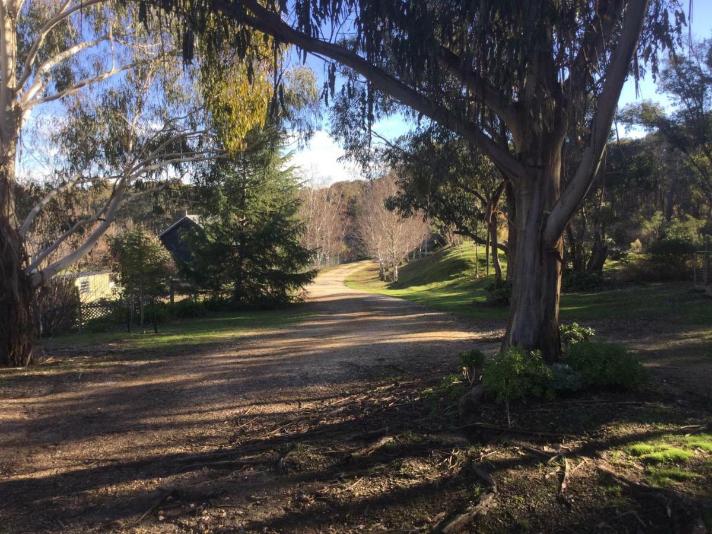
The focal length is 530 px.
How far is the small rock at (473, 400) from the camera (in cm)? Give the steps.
Endpoints: (458, 410), (485, 391)
Physical span ≈ 34.1 cm
Span in the image = √((485 − 458)² + (410 − 391)²) = 33 px
Distance = focal length × physical span ÷ span in the image = 530 × 34.1 ÷ 33 = 547.7 cm
